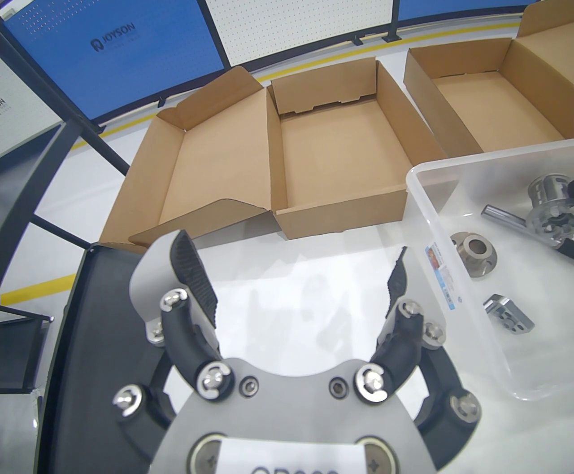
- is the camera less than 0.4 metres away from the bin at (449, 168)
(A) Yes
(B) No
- (A) Yes
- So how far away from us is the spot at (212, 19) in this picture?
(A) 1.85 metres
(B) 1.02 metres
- (B) 1.02 metres
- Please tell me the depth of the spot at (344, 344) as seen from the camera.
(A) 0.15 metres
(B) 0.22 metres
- (B) 0.22 metres
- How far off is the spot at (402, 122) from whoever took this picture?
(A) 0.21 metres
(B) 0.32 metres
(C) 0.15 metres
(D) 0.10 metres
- (B) 0.32 metres
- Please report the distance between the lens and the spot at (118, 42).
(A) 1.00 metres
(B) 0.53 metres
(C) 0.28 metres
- (A) 1.00 metres
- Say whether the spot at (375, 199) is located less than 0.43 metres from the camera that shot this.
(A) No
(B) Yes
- (B) Yes
